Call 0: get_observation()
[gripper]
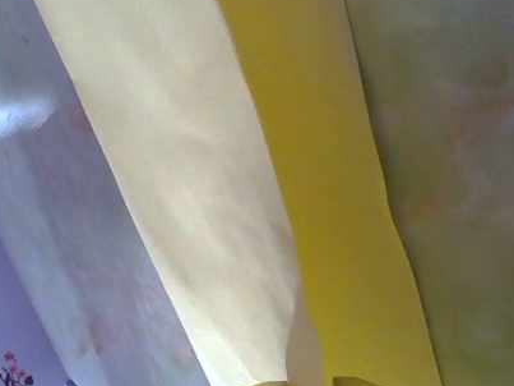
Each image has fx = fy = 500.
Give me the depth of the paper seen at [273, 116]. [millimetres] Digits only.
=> 83
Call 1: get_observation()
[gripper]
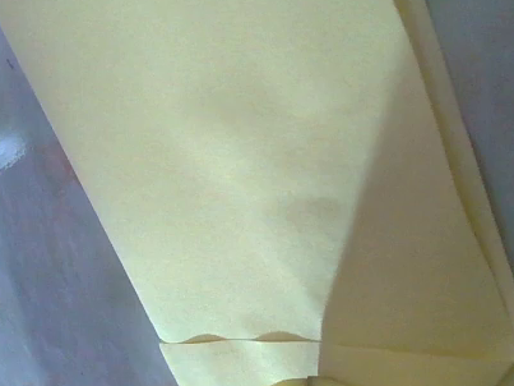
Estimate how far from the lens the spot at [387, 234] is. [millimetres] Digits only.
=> 68
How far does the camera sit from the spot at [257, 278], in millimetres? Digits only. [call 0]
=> 112
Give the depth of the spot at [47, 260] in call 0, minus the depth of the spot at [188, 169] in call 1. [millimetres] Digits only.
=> 298
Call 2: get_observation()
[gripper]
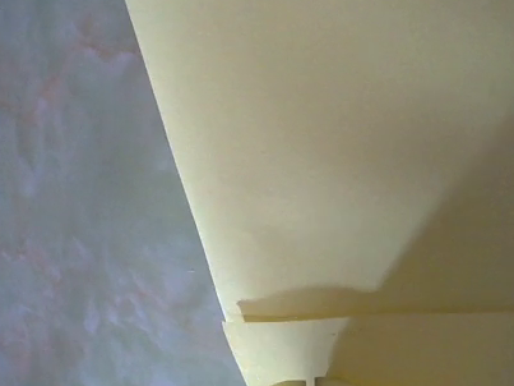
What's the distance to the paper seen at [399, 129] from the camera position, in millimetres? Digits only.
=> 73
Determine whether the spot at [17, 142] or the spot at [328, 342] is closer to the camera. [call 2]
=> spot at [328, 342]
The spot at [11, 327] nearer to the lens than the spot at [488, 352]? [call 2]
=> nope
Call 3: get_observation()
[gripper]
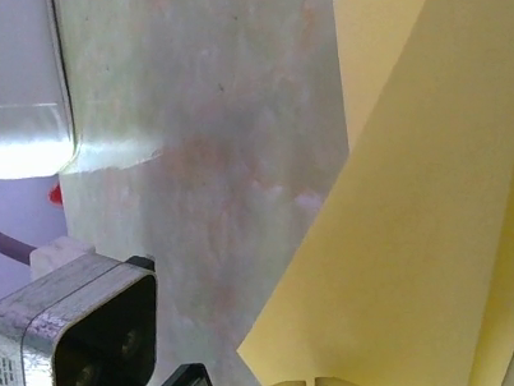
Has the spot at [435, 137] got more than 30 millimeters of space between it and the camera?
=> yep
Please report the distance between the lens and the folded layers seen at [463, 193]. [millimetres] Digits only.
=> 84
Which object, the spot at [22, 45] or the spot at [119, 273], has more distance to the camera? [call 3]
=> spot at [22, 45]
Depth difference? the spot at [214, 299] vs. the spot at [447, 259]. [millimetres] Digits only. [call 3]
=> 164
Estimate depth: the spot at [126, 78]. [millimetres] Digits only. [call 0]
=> 132
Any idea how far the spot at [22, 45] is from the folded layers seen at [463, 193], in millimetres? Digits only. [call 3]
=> 493
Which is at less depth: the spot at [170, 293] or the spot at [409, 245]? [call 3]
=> spot at [409, 245]
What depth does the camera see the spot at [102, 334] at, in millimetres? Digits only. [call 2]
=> 167
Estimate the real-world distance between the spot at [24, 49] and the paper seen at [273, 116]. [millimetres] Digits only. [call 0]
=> 174
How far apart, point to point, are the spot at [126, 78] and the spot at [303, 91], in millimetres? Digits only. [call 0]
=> 68
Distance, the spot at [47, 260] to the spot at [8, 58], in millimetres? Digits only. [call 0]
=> 198
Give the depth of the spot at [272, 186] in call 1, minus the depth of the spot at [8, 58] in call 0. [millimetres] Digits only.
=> -162
